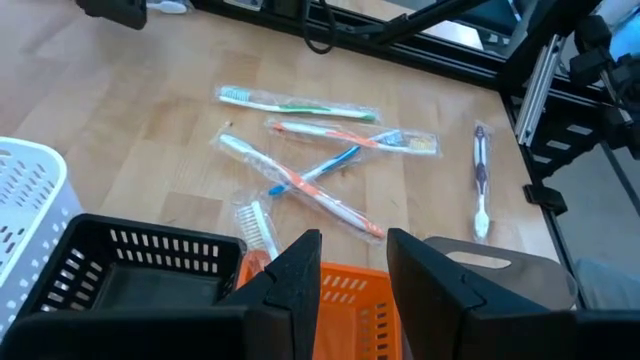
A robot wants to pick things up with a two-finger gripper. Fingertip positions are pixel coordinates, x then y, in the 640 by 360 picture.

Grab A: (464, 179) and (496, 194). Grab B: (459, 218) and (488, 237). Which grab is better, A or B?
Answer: A

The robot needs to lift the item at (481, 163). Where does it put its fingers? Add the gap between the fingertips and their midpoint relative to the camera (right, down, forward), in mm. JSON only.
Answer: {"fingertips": [[466, 178], [494, 190]], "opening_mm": 38, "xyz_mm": [190, 1, 388]}

